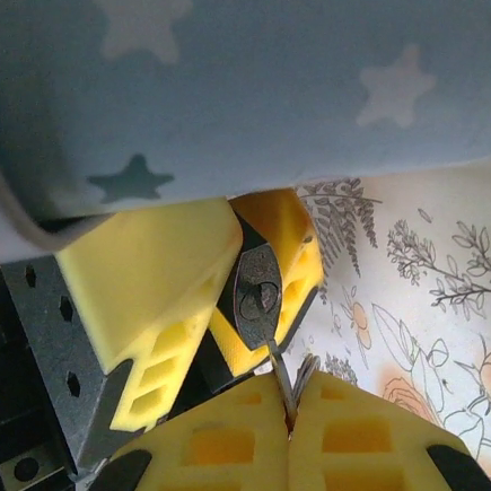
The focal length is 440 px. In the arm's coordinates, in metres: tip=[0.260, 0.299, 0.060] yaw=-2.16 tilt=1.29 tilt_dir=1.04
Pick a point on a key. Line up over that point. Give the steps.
Key: pixel (281, 378)
Spot straight below the gripper: (473, 351)
Offset right in the image: about 0.004 m
Offset up in the image: about 0.011 m (as if seen from straight overhead; perspective puts the point's pixel below the landing spot)
Image right, in the arm's axes = (cos(yaw), sin(yaw)) = (cos(-2.16), sin(-2.16)) = (-0.556, -0.831)
Image up, in the arm's axes = (-sin(yaw), cos(yaw)) = (0.831, -0.556)
Move = offset right * image right + offset up * image up = 0.004 * (-0.556, -0.831) + 0.011 * (0.831, -0.556) = (0.007, -0.009) m
Goal = tip + move = (0.260, 0.299) + (0.007, -0.009) = (0.267, 0.290) m
Distance to move = sqrt(0.007^2 + (-0.009)^2) = 0.011 m
Lined up before moving (within 0.02 m)? 0.011 < 0.02, so yes
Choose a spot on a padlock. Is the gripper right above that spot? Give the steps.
Padlock: pixel (255, 290)
Spot straight below the gripper: (473, 351)
Offset right in the image: about -0.023 m
Offset up in the image: about 0.013 m
Image right, in the arm's axes = (cos(yaw), sin(yaw)) = (cos(-2.16), sin(-2.16)) = (-0.556, -0.831)
Image up, in the arm's axes = (-sin(yaw), cos(yaw)) = (0.831, -0.556)
Move = offset right * image right + offset up * image up = -0.023 * (-0.556, -0.831) + 0.013 * (0.831, -0.556) = (0.024, 0.012) m
Goal = tip + move = (0.260, 0.299) + (0.024, 0.012) = (0.284, 0.311) m
Distance to move = sqrt(0.024^2 + 0.012^2) = 0.027 m
Lined up (within 0.02 m)? 0.027 >= 0.02, so no
